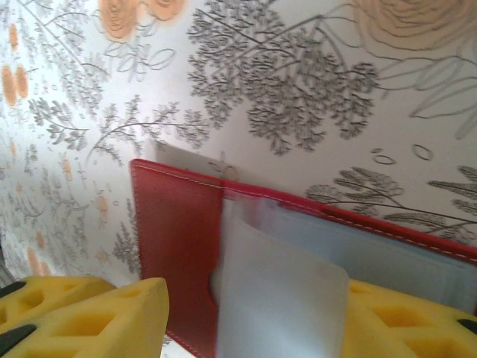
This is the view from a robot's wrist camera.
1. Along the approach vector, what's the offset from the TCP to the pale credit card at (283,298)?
1.0 cm
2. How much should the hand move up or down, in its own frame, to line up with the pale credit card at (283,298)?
down: 1.5 cm
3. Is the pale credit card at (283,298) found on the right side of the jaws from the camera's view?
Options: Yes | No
Yes
